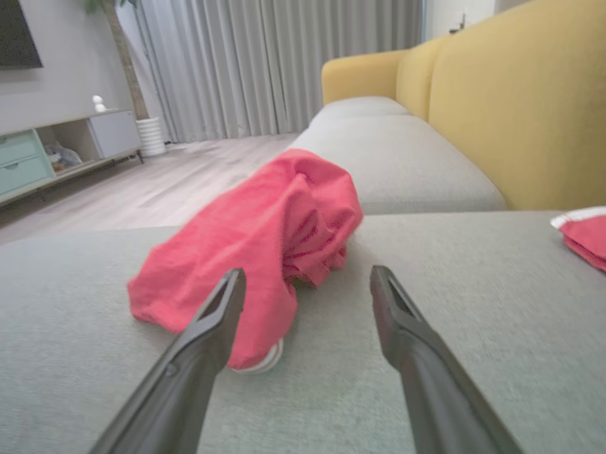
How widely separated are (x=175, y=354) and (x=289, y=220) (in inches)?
5.81

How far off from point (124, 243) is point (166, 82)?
3850 mm

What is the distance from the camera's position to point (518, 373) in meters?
0.185

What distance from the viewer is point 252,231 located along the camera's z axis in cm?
21.1

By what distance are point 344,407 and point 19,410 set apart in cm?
22.4

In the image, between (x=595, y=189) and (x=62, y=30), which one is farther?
(x=62, y=30)

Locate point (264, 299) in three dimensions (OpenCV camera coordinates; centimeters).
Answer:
(-2.4, 4.6, 19.1)

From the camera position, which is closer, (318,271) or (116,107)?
(318,271)

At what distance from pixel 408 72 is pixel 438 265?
6.584 ft

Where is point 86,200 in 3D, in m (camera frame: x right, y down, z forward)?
(-1.457, -0.180, 2.094)

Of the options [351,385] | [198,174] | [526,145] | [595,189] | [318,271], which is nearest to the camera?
[351,385]

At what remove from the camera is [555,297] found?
0.241m

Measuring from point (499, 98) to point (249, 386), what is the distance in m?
0.815

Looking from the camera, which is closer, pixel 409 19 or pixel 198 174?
pixel 198 174

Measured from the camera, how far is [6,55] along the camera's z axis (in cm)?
204.8

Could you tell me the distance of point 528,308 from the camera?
0.233m

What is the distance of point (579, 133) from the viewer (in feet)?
1.583

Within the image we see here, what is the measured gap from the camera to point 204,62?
351.5 cm

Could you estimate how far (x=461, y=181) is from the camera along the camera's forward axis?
2.018ft

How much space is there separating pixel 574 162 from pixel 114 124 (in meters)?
2.990

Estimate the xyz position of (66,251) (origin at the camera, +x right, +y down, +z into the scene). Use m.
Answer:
(-0.332, 0.035, 0.431)

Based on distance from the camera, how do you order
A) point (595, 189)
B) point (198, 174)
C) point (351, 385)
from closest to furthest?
point (351, 385)
point (595, 189)
point (198, 174)

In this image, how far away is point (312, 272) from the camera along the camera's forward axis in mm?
245
